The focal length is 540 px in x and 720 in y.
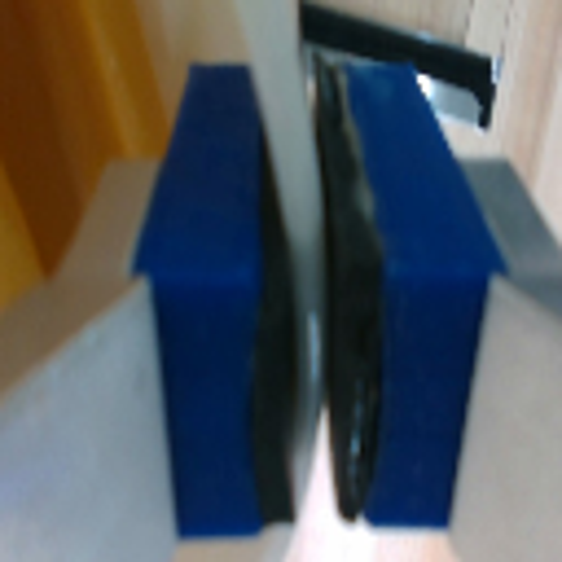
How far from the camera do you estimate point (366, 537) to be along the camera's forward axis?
0.47 meters

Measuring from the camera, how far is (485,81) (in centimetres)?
35.9

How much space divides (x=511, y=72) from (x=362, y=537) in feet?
0.99

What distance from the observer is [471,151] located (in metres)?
0.39

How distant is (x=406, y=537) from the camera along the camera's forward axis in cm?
46.8

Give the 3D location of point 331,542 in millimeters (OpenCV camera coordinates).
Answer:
(43, 169, 468)

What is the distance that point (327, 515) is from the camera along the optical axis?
0.46 metres

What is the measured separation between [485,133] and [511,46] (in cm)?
4.6

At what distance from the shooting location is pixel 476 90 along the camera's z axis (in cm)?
35.7

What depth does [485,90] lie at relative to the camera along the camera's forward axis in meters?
0.36

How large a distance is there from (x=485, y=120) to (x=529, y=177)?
6.6 cm

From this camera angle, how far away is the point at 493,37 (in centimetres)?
36.6

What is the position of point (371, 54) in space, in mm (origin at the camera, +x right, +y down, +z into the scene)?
(56, -107, 345)

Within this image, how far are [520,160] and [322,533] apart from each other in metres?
0.28

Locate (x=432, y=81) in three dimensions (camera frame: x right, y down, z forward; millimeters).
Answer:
(97, -96, 353)

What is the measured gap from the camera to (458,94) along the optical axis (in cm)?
35.4
